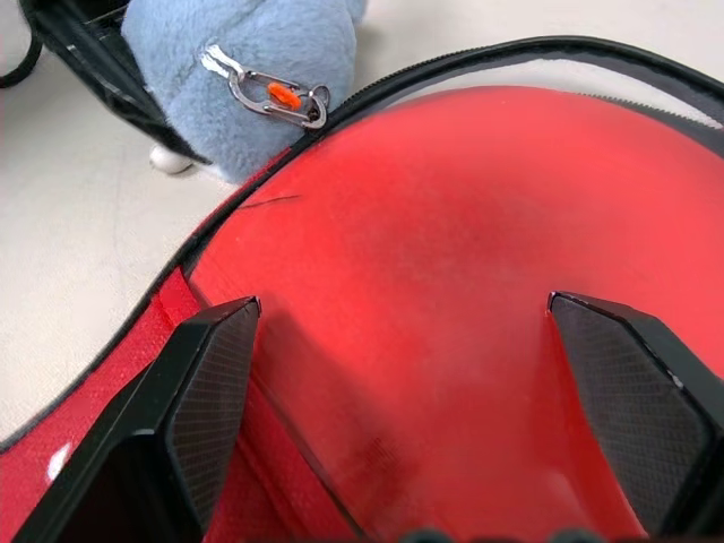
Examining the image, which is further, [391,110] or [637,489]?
[391,110]

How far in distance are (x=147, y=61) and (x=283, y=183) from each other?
4.9cm

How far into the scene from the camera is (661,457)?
0.065 metres

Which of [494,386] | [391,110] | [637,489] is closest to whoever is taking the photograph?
[637,489]

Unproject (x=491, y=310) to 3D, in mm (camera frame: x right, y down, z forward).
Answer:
(33, 9, 107)

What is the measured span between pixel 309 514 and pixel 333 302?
4.7 cm

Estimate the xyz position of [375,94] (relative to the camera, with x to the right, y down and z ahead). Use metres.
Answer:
(0.007, -0.059, 0.147)

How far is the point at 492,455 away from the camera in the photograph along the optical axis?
0.301 feet

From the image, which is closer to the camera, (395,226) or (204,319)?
(204,319)

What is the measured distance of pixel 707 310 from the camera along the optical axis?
4.04 inches

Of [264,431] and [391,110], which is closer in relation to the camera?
[264,431]

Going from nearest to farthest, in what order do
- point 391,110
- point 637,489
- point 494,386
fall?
1. point 637,489
2. point 494,386
3. point 391,110

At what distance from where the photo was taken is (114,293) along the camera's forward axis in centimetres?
14.9

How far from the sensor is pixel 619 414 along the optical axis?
76 millimetres

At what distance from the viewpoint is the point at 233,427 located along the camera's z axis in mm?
83

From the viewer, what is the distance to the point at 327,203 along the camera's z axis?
0.405ft

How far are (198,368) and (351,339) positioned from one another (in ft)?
0.141

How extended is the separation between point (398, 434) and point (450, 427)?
0.45 inches

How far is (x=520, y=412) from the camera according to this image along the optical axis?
96mm

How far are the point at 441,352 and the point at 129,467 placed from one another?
6.8cm

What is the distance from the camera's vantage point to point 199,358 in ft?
0.236

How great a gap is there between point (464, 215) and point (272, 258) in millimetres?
53

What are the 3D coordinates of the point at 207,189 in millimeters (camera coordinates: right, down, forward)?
(-53, -30, 161)
